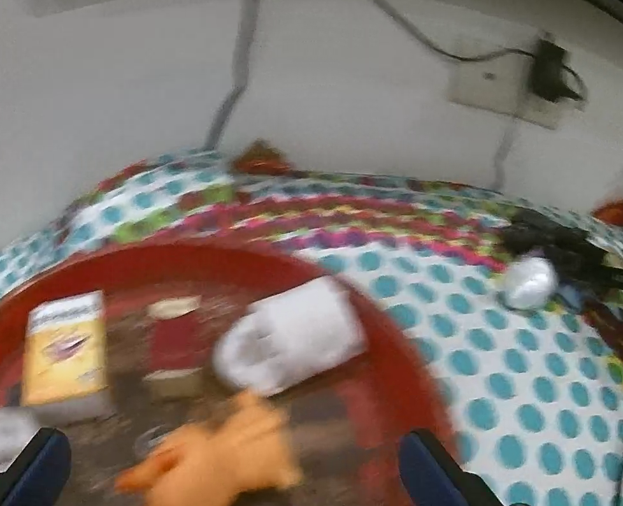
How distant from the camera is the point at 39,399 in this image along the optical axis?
172mm

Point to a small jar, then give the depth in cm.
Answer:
(172, 346), 21.8 cm

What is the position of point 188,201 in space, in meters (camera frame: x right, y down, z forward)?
(-0.122, -0.054, 0.383)

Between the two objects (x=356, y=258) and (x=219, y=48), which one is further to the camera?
(x=219, y=48)

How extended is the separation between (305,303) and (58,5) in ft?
1.51

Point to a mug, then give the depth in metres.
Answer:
(293, 334), 0.217 metres

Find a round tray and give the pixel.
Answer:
[389, 331]

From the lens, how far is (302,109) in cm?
45.4

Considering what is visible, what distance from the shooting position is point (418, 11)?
0.38 meters

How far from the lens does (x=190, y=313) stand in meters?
0.24

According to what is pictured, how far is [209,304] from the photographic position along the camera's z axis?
28.9 cm

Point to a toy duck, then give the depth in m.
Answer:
[217, 471], 0.152 m

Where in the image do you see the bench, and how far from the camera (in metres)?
(522, 414), 0.236 metres

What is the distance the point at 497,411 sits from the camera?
0.24 m

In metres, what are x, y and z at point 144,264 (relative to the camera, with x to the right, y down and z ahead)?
(-0.129, 0.006, 0.288)

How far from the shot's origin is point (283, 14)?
38.3cm

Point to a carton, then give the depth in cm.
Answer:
(67,357), 19.8 cm

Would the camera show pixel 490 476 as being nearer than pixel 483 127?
Yes

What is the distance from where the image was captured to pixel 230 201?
0.40 metres

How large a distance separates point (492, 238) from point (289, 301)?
29.2 centimetres

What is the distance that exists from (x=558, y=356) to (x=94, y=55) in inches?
22.85

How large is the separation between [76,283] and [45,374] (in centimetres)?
9.3

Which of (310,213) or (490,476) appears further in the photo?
(310,213)
